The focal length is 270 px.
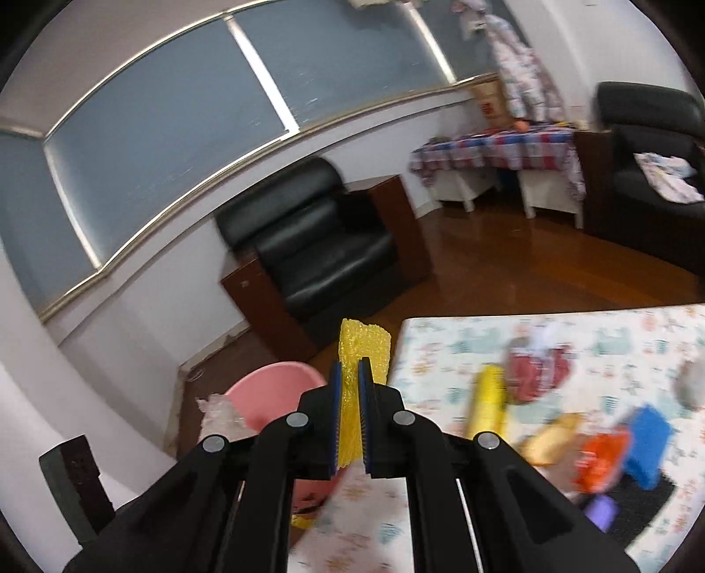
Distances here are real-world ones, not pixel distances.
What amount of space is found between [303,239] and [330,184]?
1.276 ft

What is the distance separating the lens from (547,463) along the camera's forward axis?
156 millimetres

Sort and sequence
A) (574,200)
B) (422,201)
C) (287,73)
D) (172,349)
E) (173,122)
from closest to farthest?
(574,200) < (173,122) < (287,73) < (172,349) < (422,201)

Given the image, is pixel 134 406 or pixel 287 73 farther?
pixel 287 73

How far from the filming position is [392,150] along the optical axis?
1.818 meters

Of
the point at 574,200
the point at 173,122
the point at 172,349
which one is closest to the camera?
the point at 574,200

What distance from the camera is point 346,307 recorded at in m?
1.221

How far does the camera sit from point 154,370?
136.5 cm

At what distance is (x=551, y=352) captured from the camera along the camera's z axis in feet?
0.705

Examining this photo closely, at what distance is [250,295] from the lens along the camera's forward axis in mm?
1034

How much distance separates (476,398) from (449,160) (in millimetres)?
1813

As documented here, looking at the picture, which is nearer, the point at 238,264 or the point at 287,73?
the point at 238,264

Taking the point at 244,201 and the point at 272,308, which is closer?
the point at 272,308

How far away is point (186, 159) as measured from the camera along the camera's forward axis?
1.293 meters

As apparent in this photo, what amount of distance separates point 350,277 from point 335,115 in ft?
4.083

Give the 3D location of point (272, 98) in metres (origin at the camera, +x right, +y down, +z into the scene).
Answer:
(-0.511, -1.307, 1.356)

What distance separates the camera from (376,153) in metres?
1.780

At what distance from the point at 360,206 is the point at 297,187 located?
47.5cm

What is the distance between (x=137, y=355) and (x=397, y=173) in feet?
7.271

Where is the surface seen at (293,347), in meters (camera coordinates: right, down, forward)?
(-0.258, 0.220, 1.193)

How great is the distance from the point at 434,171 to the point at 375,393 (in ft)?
6.946

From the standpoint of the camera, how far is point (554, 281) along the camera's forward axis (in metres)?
0.922

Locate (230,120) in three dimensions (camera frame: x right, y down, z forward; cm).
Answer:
(-75.8, -112.4, 131.5)
